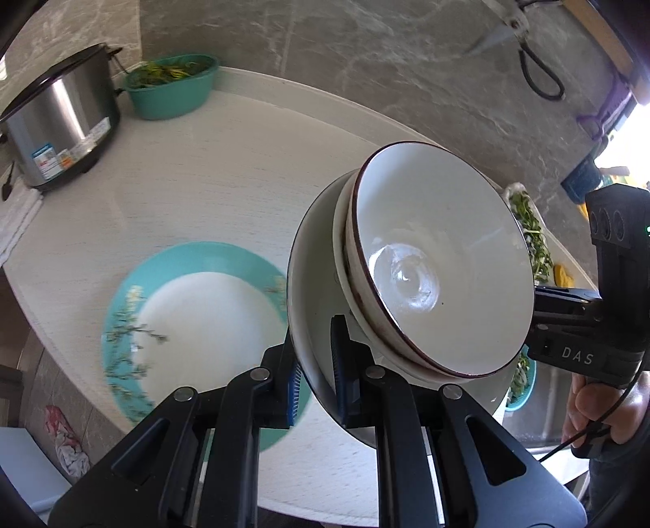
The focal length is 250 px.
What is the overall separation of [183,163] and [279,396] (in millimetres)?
427

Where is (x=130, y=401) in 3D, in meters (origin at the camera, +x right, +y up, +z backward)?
(-0.194, -0.135, -0.172)

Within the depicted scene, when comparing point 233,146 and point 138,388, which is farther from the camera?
point 233,146

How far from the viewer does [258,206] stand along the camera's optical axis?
0.349m

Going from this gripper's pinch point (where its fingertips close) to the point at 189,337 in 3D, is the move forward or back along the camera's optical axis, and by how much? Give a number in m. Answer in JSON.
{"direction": "forward", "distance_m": 0.107}

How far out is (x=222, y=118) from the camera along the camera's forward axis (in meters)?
0.425

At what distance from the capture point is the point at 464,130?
371 millimetres

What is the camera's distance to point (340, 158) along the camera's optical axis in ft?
1.431

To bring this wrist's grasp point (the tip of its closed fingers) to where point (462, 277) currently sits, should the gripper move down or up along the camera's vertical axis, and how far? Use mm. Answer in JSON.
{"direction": "up", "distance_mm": 30}

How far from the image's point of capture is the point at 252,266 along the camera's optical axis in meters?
0.263

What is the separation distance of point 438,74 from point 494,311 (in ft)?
1.451

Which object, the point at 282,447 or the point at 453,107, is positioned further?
the point at 453,107

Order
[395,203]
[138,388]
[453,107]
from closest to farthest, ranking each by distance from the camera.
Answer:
[395,203] < [138,388] < [453,107]

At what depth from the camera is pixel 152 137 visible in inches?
14.53

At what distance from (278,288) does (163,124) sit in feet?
1.494

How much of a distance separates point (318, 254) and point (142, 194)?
366 millimetres

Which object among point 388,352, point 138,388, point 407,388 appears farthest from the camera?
point 138,388

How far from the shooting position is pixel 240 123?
1.401ft

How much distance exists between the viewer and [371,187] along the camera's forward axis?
12.5cm

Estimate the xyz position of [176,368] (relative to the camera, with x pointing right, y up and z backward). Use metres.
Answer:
(-0.154, -0.107, -0.219)

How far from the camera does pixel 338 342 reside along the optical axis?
0.094m

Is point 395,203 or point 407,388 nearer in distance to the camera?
point 407,388

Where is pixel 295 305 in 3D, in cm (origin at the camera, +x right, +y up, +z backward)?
(-1.1, -1.5, -10.4)

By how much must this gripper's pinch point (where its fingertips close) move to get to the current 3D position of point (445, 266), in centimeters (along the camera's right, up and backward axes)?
(7.3, 3.6, -0.3)

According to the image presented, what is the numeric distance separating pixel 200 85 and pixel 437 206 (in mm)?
527

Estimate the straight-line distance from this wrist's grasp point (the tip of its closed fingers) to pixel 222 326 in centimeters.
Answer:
16.3

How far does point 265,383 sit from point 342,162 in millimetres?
432
